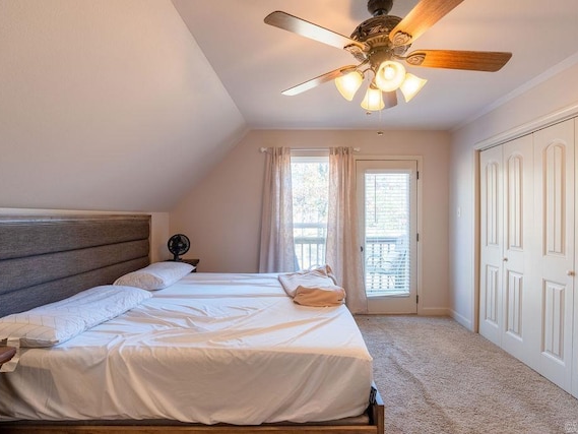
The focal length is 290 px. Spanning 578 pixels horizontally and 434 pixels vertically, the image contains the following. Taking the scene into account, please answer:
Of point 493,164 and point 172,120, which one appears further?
point 493,164

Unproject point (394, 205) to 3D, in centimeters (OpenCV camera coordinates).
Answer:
(141, -15, 381)

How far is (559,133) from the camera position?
2.18m

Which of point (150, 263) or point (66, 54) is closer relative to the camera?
point (66, 54)

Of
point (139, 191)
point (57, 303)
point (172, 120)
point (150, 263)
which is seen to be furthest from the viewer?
point (150, 263)

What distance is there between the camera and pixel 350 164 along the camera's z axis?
3.70 meters

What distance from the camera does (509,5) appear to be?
1522 mm

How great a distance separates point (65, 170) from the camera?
1900mm

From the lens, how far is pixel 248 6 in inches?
62.6

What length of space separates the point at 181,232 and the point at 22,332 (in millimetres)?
2482

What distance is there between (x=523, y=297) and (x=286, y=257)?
2461 mm

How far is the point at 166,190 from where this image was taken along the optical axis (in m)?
3.29

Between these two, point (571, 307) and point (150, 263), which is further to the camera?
point (150, 263)

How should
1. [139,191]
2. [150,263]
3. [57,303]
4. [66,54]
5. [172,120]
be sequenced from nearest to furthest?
1. [66,54]
2. [57,303]
3. [172,120]
4. [139,191]
5. [150,263]

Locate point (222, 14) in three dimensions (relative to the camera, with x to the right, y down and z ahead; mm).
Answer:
(-369, -1141, 1666)

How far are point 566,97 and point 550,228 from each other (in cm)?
101

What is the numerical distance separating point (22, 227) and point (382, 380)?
2733 millimetres

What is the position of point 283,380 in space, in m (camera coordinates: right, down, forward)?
(-0.02, 0.81, 1.45)

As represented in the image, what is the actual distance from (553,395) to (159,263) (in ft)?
11.7

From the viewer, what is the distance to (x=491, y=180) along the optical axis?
3.04 meters

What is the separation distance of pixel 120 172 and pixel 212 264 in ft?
6.10

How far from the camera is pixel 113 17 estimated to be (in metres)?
1.43

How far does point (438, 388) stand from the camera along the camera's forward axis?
7.18ft
